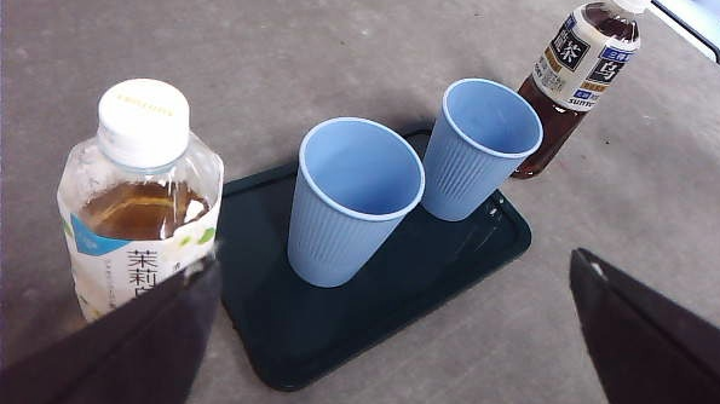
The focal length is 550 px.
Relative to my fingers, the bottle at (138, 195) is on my left.
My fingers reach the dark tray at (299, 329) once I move sixty-seven millimetres left, one hundred eighty-five millimetres down and two hundred two millimetres forward.
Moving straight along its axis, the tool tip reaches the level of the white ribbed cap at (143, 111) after eighty-three millimetres.
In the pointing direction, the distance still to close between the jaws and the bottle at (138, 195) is eighty-two millimetres.
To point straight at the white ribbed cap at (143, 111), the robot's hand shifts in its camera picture up.
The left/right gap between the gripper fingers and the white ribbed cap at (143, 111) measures ninety-one millimetres left.
